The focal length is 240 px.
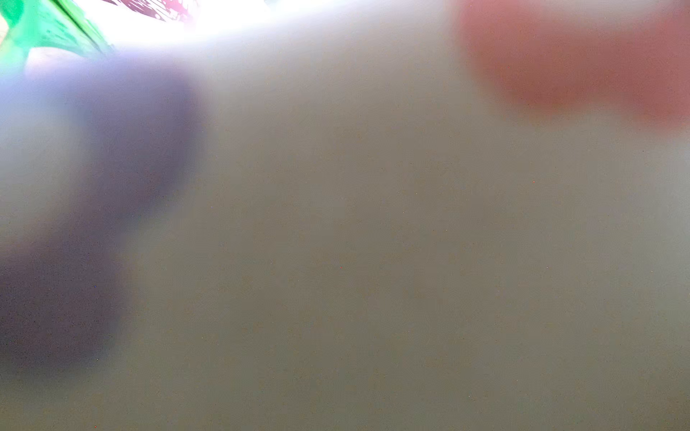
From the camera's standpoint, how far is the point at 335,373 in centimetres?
3.0
